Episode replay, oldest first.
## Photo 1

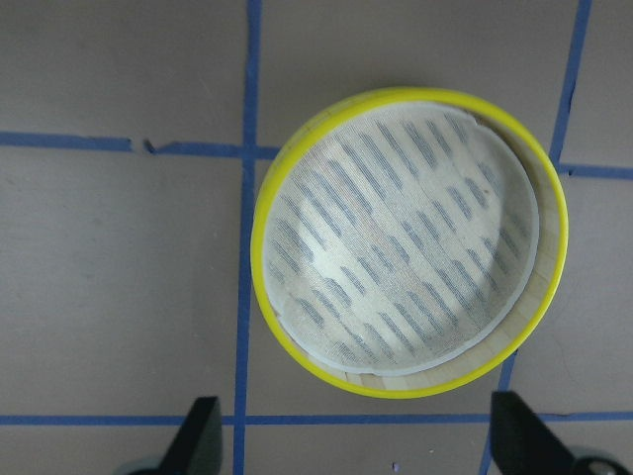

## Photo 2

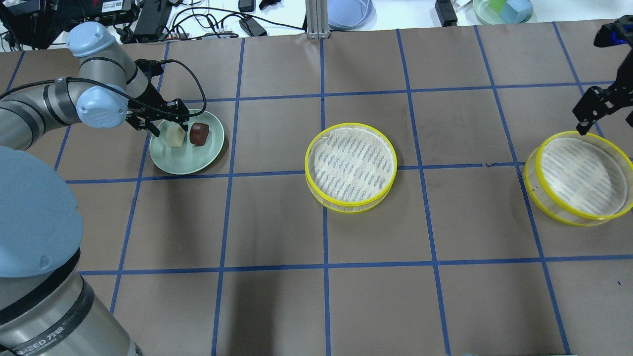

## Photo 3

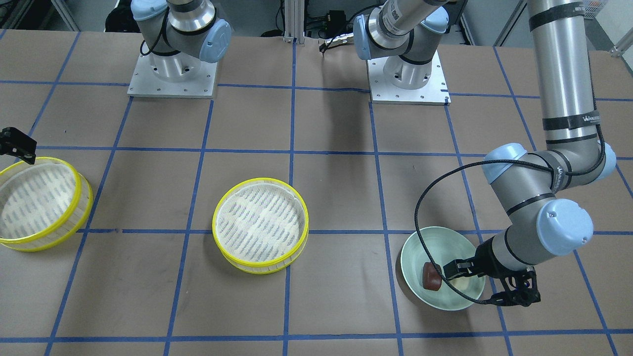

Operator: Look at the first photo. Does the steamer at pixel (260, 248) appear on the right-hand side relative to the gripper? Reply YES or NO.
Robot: NO.
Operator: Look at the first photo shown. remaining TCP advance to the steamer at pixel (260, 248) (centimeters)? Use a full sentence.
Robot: Along the gripper's pointing direction, the steamer at pixel (260, 248) lies ahead of the fingertips by 14.2 centimeters.
